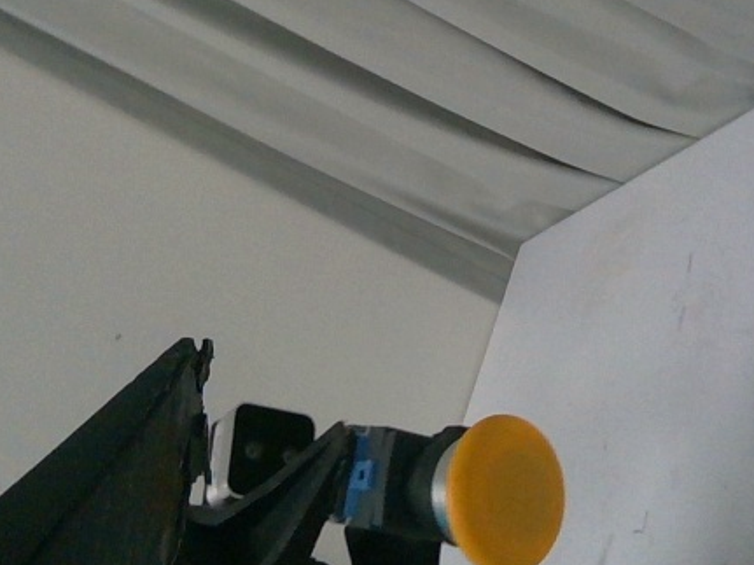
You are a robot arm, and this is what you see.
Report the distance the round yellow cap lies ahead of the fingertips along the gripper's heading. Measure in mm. 39 mm
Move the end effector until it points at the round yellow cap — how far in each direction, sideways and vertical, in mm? right 18 mm, down 87 mm
